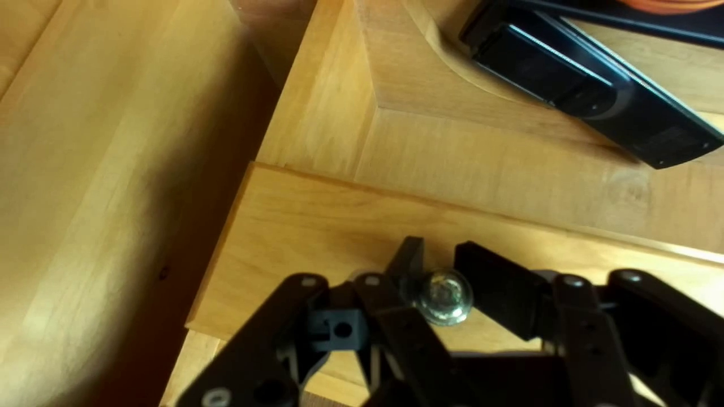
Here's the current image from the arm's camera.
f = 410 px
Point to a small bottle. not visible
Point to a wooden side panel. [85, 169]
